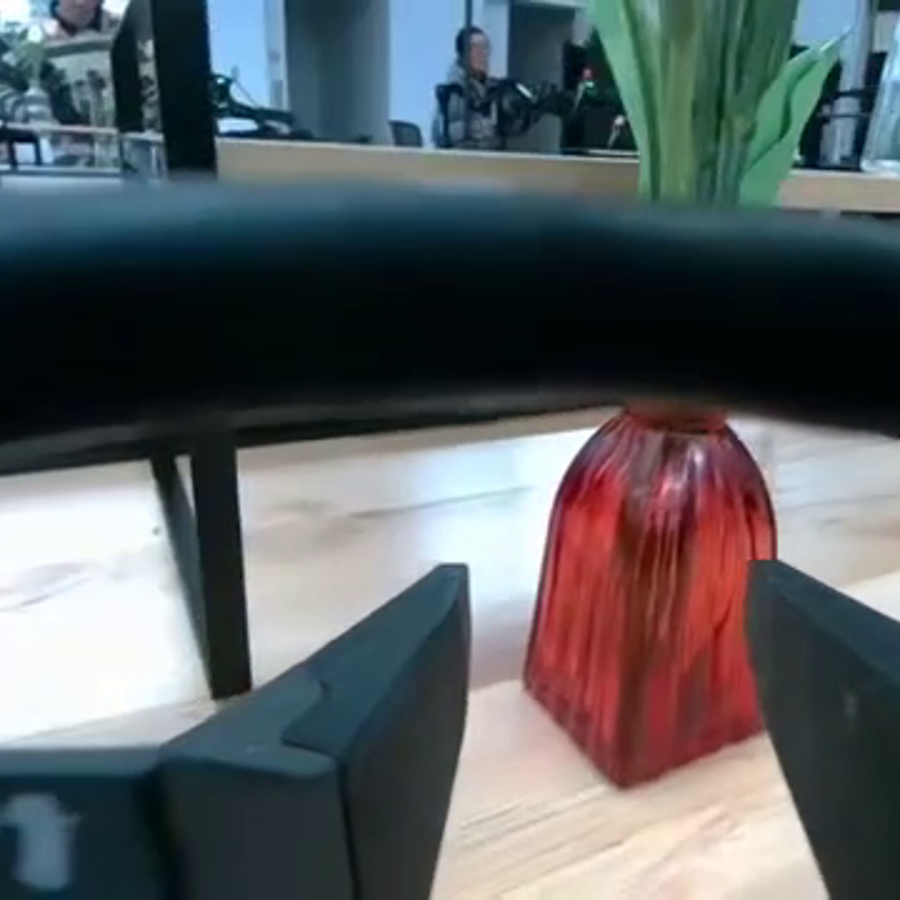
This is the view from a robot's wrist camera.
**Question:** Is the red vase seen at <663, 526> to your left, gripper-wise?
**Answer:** No.

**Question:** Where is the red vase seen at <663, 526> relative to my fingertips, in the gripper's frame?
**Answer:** Right 0.018 meters, down 0.024 meters, forward 0.076 meters.

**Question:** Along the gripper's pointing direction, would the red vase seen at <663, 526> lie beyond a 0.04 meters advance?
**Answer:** Yes.

